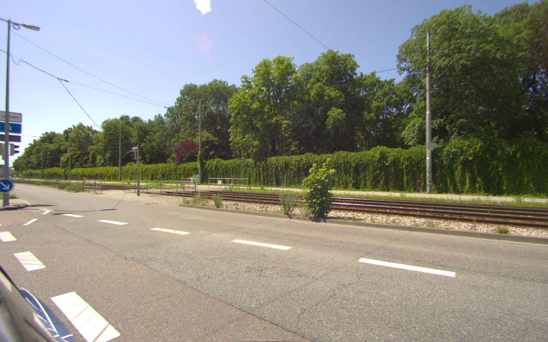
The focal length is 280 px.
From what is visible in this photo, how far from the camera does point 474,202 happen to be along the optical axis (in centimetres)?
1340

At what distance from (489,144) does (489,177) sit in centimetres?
191

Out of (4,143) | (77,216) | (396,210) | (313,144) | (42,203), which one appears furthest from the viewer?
(313,144)

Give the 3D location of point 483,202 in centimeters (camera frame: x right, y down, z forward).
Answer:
(1009, 148, 1344)

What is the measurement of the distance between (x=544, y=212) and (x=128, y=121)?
75.9m

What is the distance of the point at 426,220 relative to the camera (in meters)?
8.55

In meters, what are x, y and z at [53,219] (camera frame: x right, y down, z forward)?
(-7.37, 1.64, 9.71)

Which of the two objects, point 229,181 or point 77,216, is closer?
point 77,216

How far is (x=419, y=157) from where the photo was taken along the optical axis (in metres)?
19.5

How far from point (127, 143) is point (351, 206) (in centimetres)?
6243

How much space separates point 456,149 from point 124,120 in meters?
71.1

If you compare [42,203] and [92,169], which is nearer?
[42,203]

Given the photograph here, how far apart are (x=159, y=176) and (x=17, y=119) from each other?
93.0 ft

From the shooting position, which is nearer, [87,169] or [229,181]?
[229,181]

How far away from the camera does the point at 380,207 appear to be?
12401mm

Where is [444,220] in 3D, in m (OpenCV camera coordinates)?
(5.42, 1.53, 8.84)

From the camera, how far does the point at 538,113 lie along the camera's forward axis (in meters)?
21.7

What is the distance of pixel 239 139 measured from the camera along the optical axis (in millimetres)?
31775

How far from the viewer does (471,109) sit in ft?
60.7

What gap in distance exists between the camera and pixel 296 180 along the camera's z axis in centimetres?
2650

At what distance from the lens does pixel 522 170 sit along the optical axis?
16171 millimetres

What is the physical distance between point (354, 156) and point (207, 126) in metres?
29.3

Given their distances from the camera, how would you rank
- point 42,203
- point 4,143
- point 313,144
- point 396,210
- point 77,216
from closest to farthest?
point 77,216
point 396,210
point 4,143
point 42,203
point 313,144
